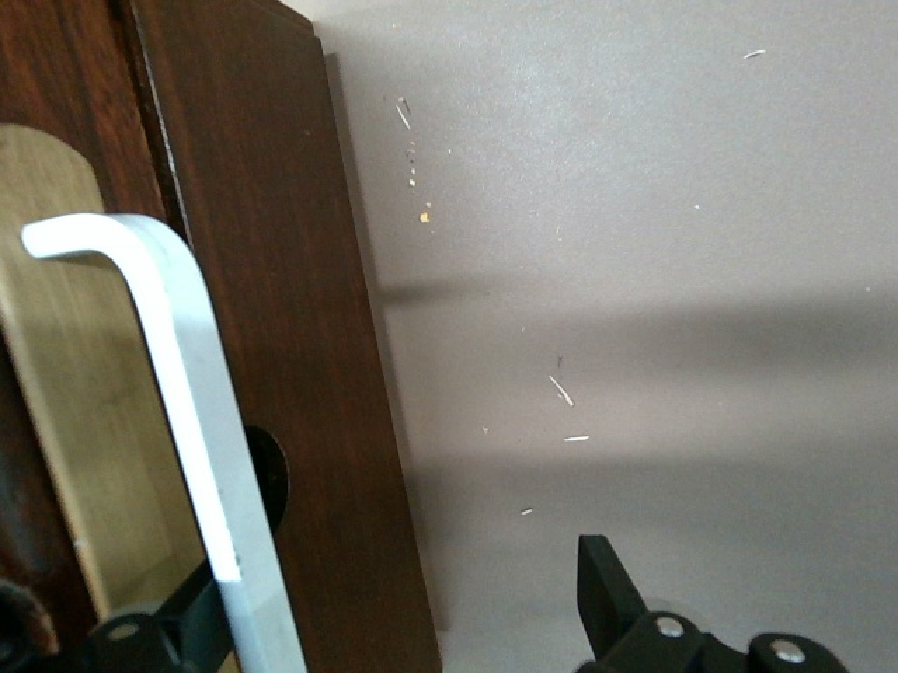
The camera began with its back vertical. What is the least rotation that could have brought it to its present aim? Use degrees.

67 deg

